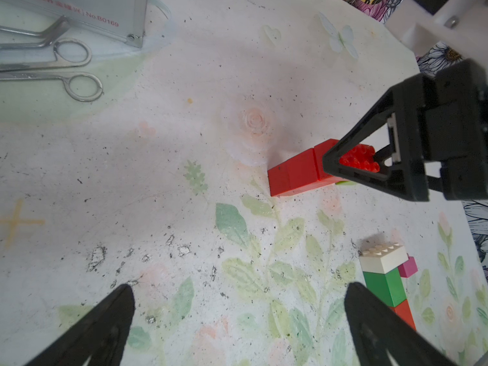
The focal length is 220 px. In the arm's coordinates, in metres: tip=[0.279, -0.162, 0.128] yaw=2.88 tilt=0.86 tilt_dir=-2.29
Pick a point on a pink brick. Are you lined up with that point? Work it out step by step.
Pink brick: at (408, 268)
Where the gripper would land if it went straight down: (181, 267)
Offset right in the picture ≈ 0.315 m
Offset up in the picture ≈ -0.016 m
Picture right, in the arm's axes = (cos(yaw), sin(yaw)) = (cos(2.88), sin(2.88)) = (-0.966, 0.259)
Picture up, in the arm's axes = (-sin(yaw), cos(yaw)) = (-0.259, -0.966)
Move = offset right * picture right + offset up * picture up = 0.315 * (-0.966, 0.259) + (-0.016) * (-0.259, -0.966) = (-0.300, 0.097) m
Target = tip + move = (0.279, -0.162) + (-0.300, 0.097) = (-0.021, -0.065) m
Distance to move = sqrt((-0.300)^2 + 0.097^2) = 0.315 m
Lined up (within 0.02 m)? 0.315 >= 0.02, so no
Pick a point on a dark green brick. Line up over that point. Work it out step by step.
Dark green brick: at (384, 286)
Where the gripper would land if it went straight down: (181, 267)
Offset right in the picture ≈ 0.261 m
Offset up in the picture ≈ -0.034 m
Picture right, in the arm's axes = (cos(yaw), sin(yaw)) = (cos(2.88), sin(2.88)) = (-0.966, 0.259)
Picture up, in the arm's axes = (-sin(yaw), cos(yaw)) = (-0.259, -0.966)
Move = offset right * picture right + offset up * picture up = 0.261 * (-0.966, 0.259) + (-0.034) * (-0.259, -0.966) = (-0.243, 0.100) m
Target = tip + move = (0.279, -0.162) + (-0.243, 0.100) = (0.036, -0.062) m
Distance to move = sqrt((-0.243)^2 + 0.100^2) = 0.263 m
Already lined up (within 0.02 m)? 0.263 >= 0.02, so no
